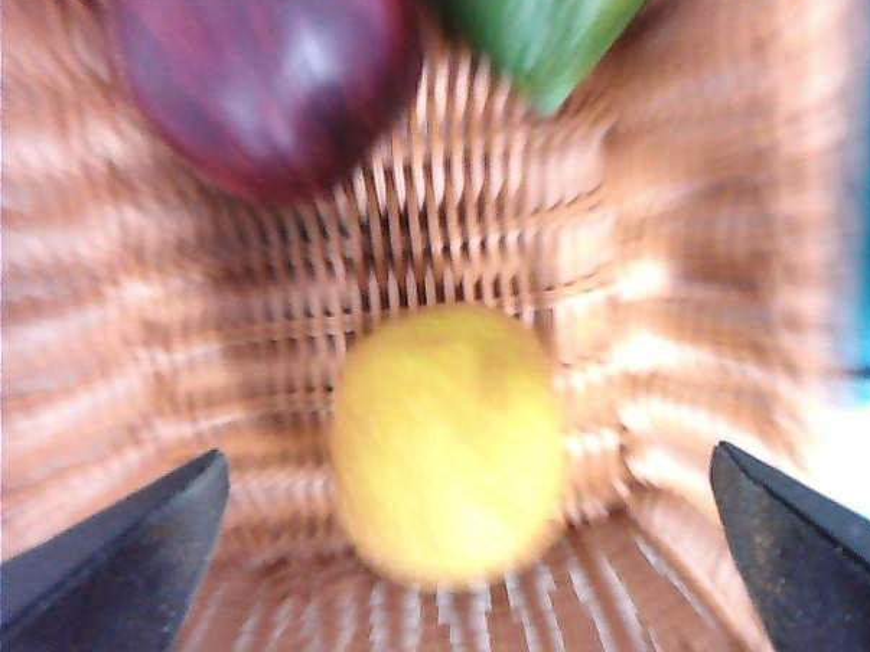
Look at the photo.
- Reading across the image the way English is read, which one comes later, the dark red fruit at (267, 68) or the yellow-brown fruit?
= the yellow-brown fruit
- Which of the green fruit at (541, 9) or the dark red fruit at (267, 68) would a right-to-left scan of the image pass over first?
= the green fruit
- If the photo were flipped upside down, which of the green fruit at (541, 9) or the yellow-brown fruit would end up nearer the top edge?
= the yellow-brown fruit
